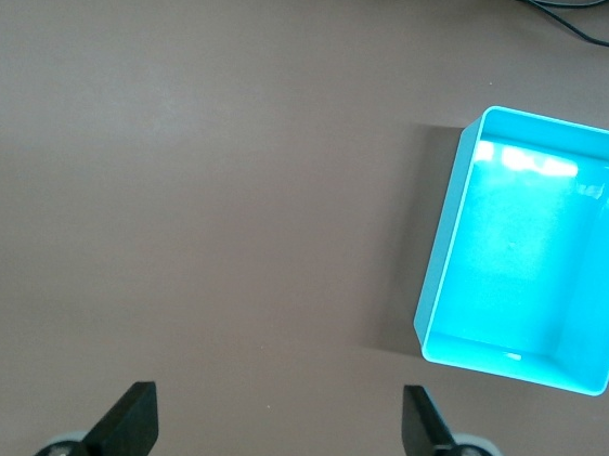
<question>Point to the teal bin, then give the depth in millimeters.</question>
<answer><525, 240>, 599 mm</answer>
